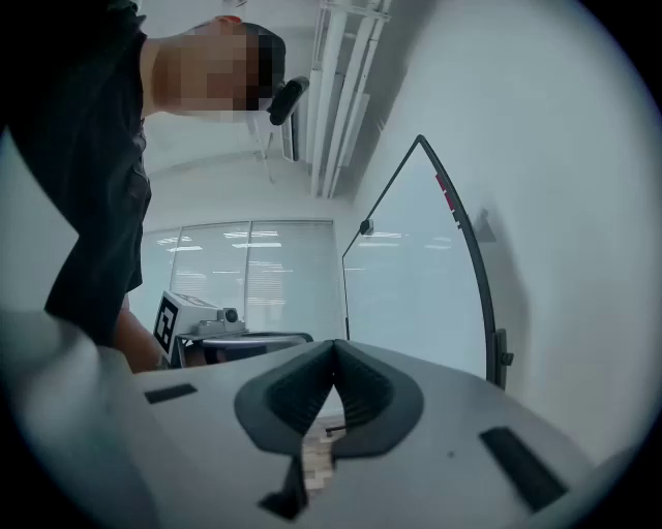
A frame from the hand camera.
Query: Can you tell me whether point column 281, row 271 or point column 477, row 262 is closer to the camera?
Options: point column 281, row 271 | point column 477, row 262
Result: point column 477, row 262
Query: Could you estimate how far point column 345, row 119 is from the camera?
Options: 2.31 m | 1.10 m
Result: 1.10 m
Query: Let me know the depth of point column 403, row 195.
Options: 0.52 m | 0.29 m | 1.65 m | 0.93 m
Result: 0.52 m
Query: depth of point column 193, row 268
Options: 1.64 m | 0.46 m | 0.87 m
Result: 1.64 m
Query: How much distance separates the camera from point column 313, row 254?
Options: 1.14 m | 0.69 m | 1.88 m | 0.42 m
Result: 1.88 m
